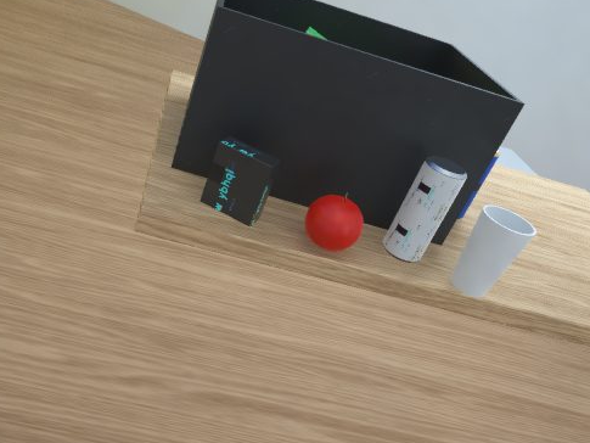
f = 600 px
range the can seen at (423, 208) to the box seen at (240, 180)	9 inches
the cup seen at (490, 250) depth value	30 inches
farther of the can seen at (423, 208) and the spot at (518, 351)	the spot at (518, 351)
